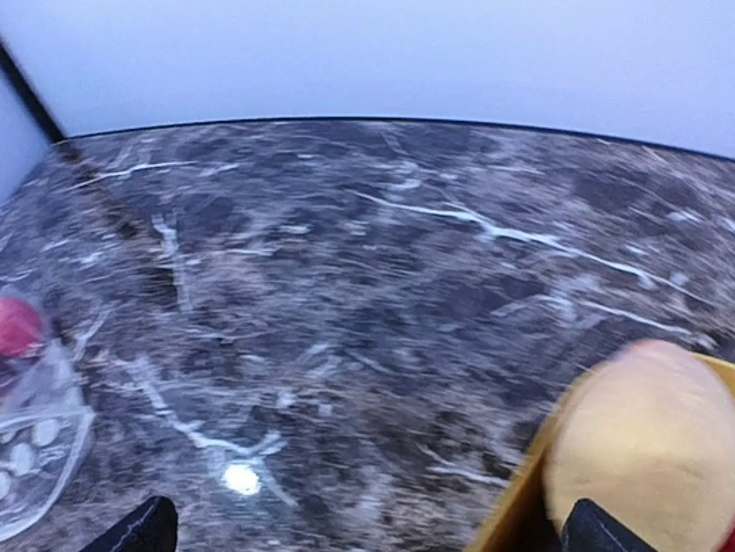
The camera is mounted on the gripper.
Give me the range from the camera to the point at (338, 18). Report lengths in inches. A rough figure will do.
~17 in

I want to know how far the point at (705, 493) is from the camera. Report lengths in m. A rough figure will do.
~0.11 m

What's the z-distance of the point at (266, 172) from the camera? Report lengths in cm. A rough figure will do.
~49 cm

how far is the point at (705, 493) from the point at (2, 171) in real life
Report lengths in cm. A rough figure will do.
~103 cm

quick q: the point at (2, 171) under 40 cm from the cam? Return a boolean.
False

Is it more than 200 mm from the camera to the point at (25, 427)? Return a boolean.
True

